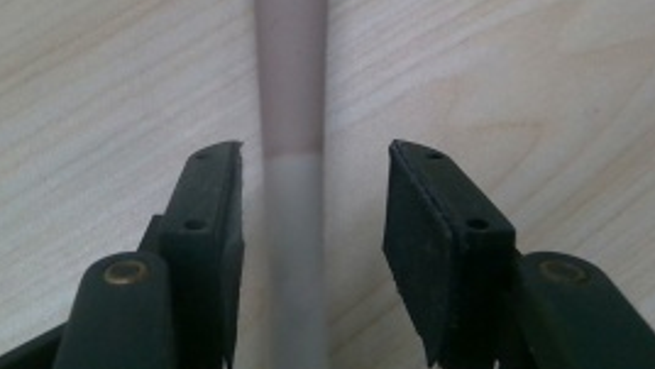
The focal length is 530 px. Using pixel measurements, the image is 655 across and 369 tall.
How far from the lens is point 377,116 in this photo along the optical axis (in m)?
0.141

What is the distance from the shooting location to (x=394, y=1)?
14.6cm

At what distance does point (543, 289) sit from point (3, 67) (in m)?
0.139

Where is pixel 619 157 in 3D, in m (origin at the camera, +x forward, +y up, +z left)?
(0.146, 0.007, -0.075)

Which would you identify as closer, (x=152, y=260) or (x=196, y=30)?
(x=152, y=260)

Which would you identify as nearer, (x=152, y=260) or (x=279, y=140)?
(x=152, y=260)

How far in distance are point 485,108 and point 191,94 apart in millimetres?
78

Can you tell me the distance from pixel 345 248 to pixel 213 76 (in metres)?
0.057

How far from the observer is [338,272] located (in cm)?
13.5

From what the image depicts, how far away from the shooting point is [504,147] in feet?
0.470

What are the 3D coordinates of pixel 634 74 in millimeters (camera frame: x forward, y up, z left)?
(149, 30, -81)

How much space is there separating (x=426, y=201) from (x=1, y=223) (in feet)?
0.356

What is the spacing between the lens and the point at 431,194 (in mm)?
86

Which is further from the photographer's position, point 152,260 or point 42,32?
point 42,32

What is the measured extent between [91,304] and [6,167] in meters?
0.090

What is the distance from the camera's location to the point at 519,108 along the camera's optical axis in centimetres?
14.5

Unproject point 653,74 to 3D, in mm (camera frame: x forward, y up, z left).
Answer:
(150, 30, -86)

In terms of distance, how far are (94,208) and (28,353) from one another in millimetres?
74

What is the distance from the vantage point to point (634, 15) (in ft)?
0.498

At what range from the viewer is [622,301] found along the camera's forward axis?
0.227ft

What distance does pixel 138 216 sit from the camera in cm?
13.2
